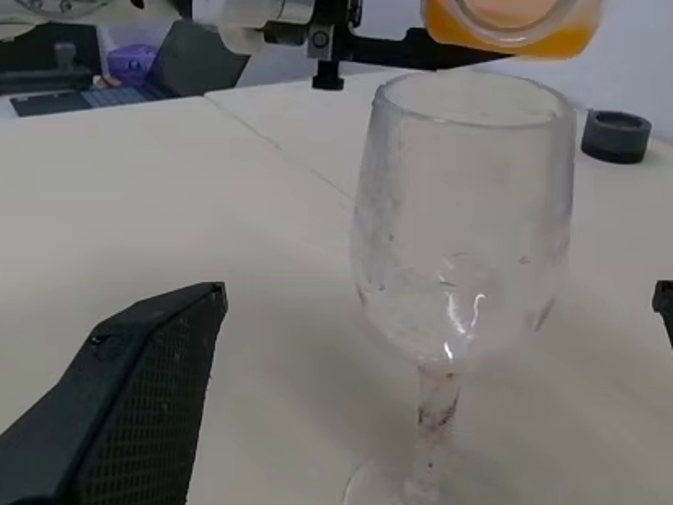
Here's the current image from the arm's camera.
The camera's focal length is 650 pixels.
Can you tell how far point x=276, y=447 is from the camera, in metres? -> 0.284m.
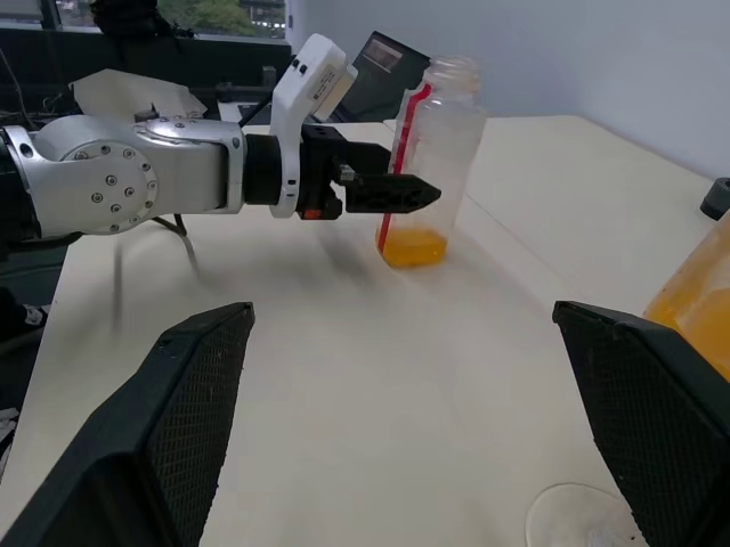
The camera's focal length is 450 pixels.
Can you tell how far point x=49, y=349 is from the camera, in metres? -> 0.273m.
